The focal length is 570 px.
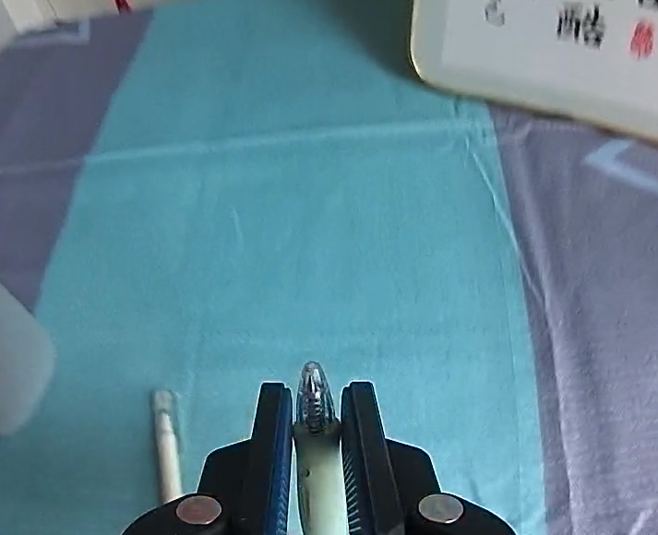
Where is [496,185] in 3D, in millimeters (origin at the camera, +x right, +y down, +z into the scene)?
(89, -43, 289)

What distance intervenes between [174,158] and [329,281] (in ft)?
0.44

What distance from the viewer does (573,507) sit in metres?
0.20

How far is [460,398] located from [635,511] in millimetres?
91

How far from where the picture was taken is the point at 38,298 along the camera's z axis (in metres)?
0.29

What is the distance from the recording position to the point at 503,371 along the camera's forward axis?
9.24 inches

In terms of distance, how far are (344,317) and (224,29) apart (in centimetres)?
26.7

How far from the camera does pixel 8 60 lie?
1.447 ft

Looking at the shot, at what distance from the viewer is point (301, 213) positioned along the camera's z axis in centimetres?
29.6

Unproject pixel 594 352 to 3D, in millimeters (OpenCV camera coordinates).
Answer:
(118, 38, 232)

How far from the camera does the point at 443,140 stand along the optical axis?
0.31 m

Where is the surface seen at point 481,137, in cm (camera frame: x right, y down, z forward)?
(8.6, -7.3, 30.7)

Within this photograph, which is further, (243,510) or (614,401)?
(614,401)

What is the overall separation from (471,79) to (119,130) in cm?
22.8

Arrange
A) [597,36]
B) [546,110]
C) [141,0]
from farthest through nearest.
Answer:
1. [141,0]
2. [546,110]
3. [597,36]

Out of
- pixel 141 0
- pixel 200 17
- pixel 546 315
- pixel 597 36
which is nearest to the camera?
pixel 546 315

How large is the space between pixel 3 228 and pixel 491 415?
303 millimetres

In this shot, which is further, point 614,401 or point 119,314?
point 119,314

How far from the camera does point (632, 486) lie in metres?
0.20

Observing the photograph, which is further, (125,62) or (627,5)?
(125,62)

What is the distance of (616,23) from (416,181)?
147 millimetres

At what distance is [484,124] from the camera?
31.3 cm

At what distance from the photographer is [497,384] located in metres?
0.23
